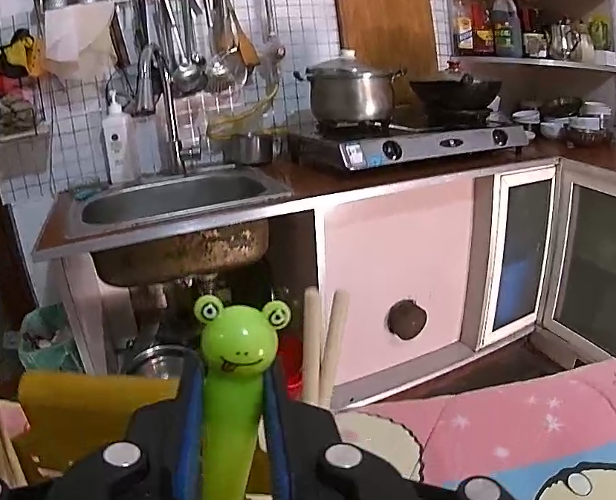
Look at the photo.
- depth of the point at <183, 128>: 4 feet
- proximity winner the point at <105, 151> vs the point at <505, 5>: The point at <105, 151>
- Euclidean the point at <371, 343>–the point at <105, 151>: 3 feet
